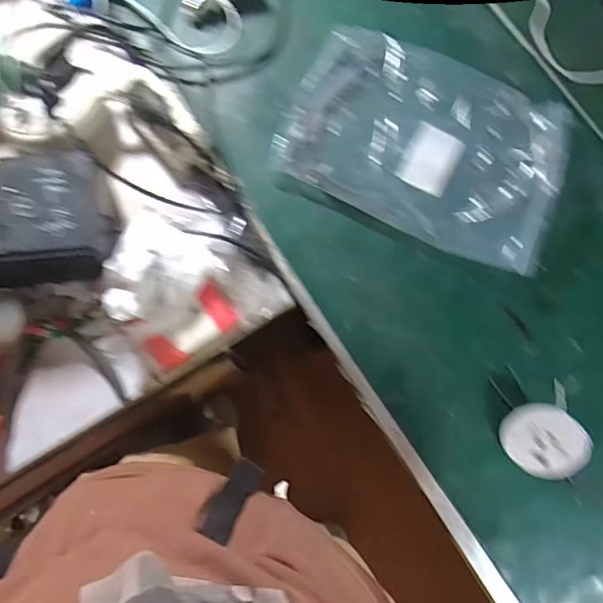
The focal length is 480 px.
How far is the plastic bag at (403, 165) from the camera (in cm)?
55.0
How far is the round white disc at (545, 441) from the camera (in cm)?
48.3
